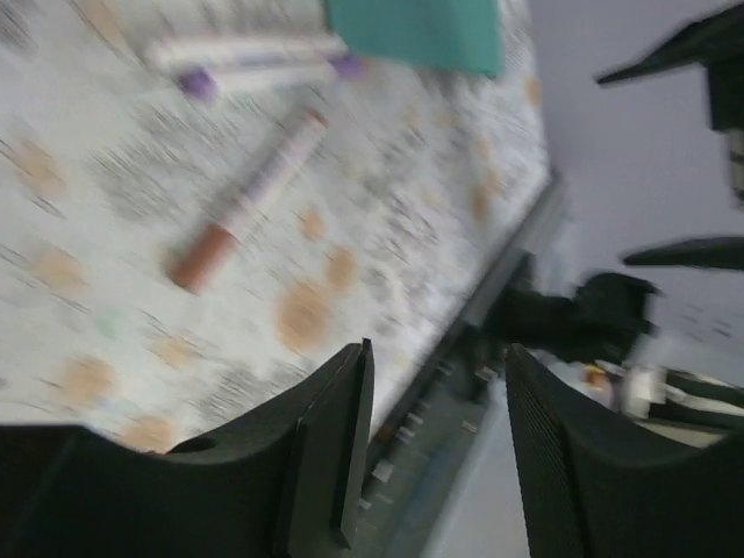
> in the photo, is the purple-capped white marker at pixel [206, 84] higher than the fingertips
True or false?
True.
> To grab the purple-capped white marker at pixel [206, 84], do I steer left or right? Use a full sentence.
With respect to the fingers, the purple-capped white marker at pixel [206, 84] is located on the left.
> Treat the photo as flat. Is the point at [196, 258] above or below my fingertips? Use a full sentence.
In the photo, the point at [196, 258] is above the fingertips.
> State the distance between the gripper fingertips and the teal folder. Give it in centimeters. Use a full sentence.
The gap between the jaw tips and the teal folder is about 33.4 cm.
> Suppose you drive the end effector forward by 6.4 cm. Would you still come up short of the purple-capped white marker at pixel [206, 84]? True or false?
true
